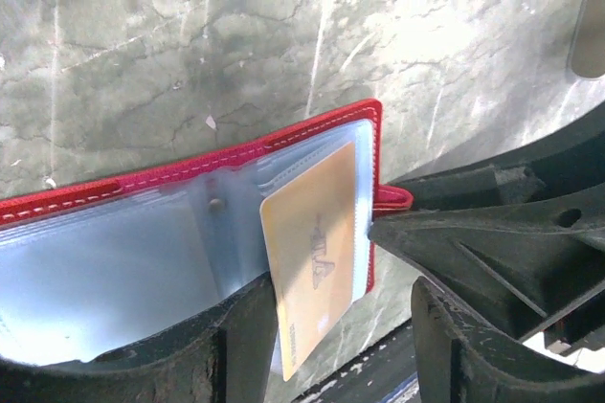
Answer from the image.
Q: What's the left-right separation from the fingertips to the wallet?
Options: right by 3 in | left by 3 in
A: left by 3 in
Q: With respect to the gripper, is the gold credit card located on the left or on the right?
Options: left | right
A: left
